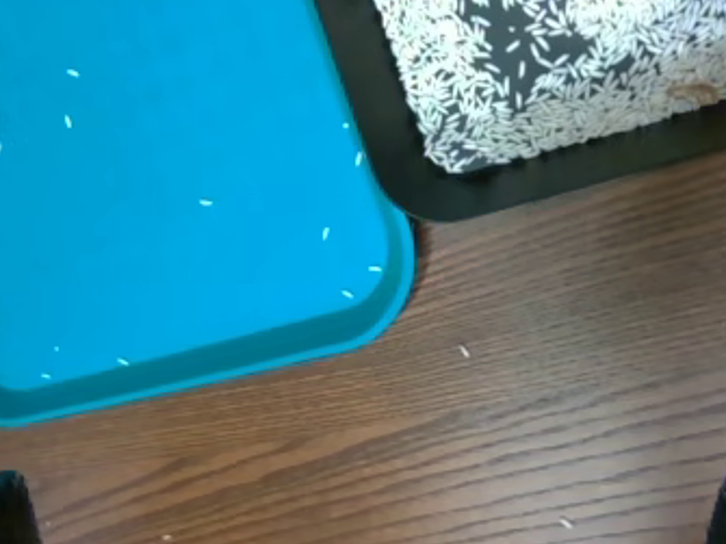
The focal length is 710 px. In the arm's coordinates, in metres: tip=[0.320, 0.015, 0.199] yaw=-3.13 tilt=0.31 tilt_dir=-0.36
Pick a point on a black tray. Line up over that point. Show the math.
Black tray: at (506, 196)
Spot straight below the gripper: (514, 198)
Gap right in the picture ≈ -0.003 m
Gap up in the picture ≈ 0.000 m
Picture right, in the arm's axes = (cos(yaw), sin(yaw)) = (cos(-3.13), sin(-3.13)) = (-1.000, -0.012)
Picture up, in the arm's axes = (-sin(yaw), cos(yaw)) = (0.012, -1.000)
Move = gap right × picture right + gap up × picture up = -0.003 × (-1.000, -0.012) + 0.000 × (0.012, -1.000) = (0.003, 0.000) m
Target = tip + move = (0.320, 0.015) + (0.003, 0.000) = (0.323, 0.015) m
Distance to move = √(0.003² + 0.000²) = 0.003 m
Lined up before the move (within 0.02 m)? 0.003 < 0.02, so yes
